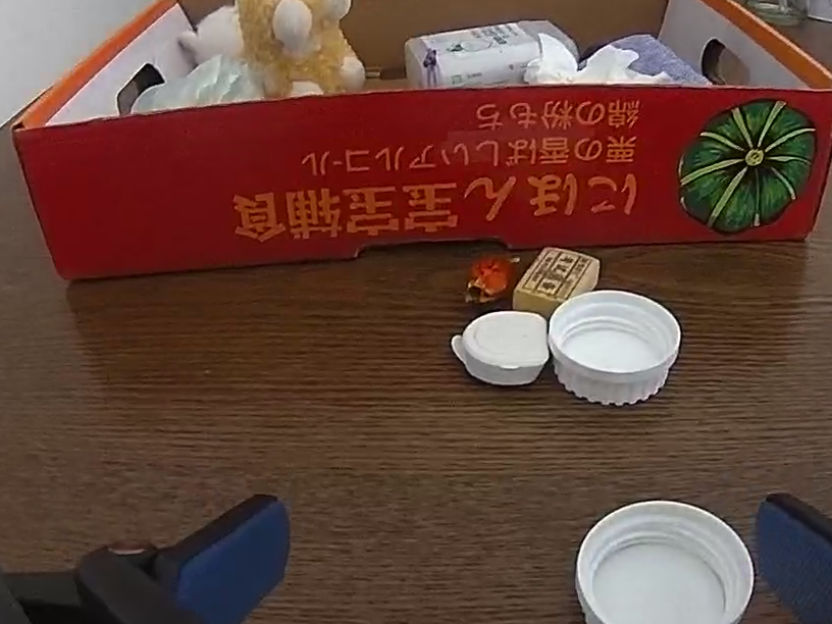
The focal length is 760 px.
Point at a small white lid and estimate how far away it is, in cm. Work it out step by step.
Pixel: (501, 346)
Edge pixels: (452, 349), (548, 349)
Span in the image = 548 - 452 = 96 px
Actual span ≈ 3.0 cm
Depth = focal length × actual span / span in the image = 760 × 3.0 / 96 = 23.8 cm
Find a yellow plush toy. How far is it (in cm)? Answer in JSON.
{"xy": [295, 24], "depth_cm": 34.0}
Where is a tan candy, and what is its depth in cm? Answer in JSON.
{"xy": [557, 277], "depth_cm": 27.1}
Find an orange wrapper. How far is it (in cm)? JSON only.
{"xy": [489, 277], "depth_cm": 26.7}
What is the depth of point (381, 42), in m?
0.462
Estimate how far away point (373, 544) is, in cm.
19.2
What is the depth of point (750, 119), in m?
0.277
